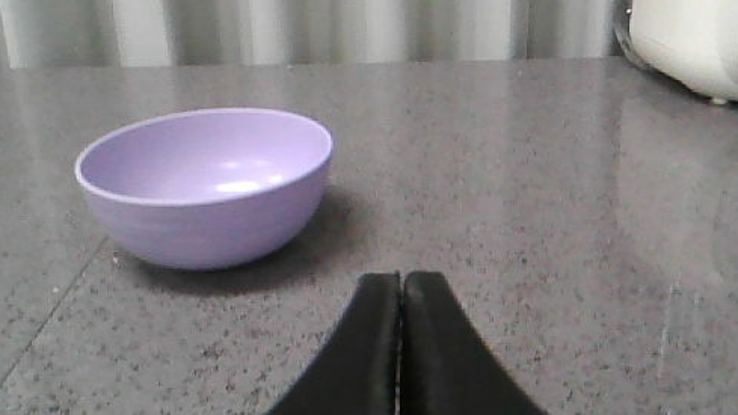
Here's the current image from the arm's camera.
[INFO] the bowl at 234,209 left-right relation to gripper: left
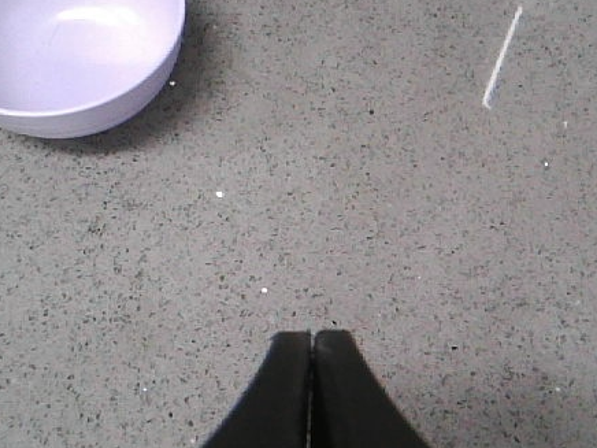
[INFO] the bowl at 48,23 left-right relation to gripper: left
